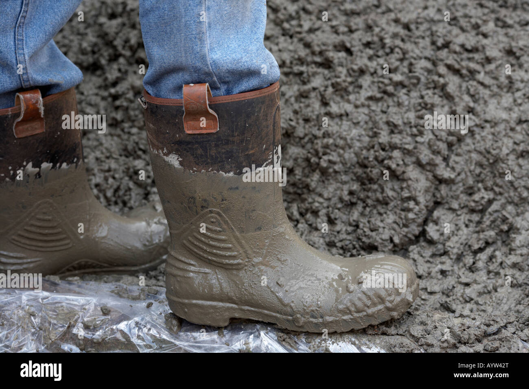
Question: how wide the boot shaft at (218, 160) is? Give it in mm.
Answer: 187 millimetres

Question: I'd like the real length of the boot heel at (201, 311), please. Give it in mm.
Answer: 89 millimetres

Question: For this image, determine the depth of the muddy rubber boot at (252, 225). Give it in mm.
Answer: 1033 millimetres

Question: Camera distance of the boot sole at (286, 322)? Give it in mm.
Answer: 1050 millimetres

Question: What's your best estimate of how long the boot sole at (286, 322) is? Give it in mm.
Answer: 301 millimetres

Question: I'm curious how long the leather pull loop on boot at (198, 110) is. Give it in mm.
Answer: 59 millimetres

